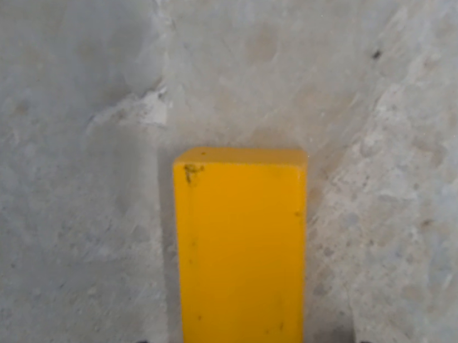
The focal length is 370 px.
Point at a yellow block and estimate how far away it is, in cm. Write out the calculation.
Position in the image: (239, 189)
Endpoints: (182, 309), (302, 312)
Apparent size = √((302 − 182)² + (312 − 309)²) = 120 px
True size ≈ 2.8 cm
Depth = focal length × true size / apparent size = 370 × 2.8 / 120 = 8.6 cm
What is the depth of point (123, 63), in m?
0.095
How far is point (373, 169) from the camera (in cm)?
8.9
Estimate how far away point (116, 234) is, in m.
0.106
